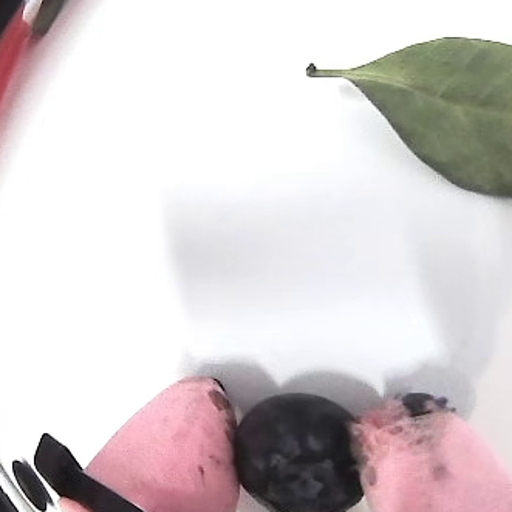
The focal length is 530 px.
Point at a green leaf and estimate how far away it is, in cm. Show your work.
Position in the image: (486, 115)
Edge pixels: (420, 157), (505, 44)
Size in the image = √((505 - 420)² + (157 - 44)²) = 141 px
Physical size ≈ 3.2 cm
Depth = focal length × physical size / size in the image = 530 × 3.2 / 141 = 12.0 cm
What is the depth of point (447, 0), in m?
0.126
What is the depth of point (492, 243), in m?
0.122
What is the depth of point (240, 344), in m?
0.120
